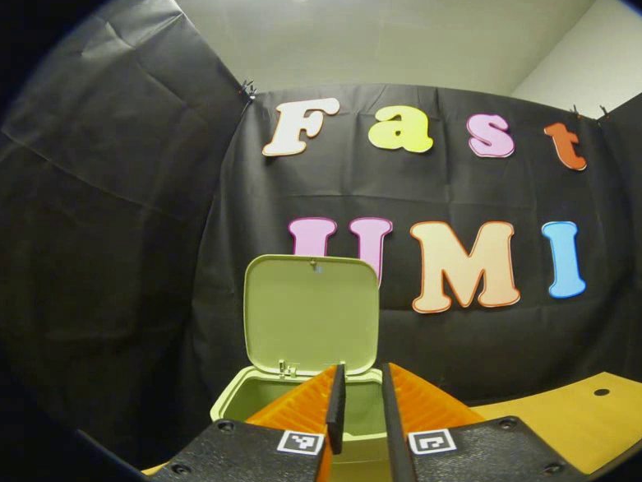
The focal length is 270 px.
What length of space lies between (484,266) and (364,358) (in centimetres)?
53.0

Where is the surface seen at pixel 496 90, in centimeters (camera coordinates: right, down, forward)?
(148.2, -154.6, 154.7)

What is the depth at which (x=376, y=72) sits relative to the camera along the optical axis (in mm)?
1755

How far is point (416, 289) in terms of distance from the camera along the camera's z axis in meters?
0.681

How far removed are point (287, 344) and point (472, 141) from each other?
2.928ft

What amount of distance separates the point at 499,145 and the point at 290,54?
74.86 inches

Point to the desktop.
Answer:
(579, 423)

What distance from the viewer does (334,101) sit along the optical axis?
90.0cm

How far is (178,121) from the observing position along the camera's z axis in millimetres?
624

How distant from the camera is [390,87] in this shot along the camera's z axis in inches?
34.21

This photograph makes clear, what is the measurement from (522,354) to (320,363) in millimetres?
671

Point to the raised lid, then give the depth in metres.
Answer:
[311, 314], 0.324 metres

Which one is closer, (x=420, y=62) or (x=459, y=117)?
(x=459, y=117)

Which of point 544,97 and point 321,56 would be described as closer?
point 544,97

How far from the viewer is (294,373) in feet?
1.043

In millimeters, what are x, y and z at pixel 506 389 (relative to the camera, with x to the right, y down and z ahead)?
(556, 552, 535)

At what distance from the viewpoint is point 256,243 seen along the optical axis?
0.834 metres

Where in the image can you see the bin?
(251, 398)

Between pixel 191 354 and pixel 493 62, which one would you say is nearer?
pixel 191 354

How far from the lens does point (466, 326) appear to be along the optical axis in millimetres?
622
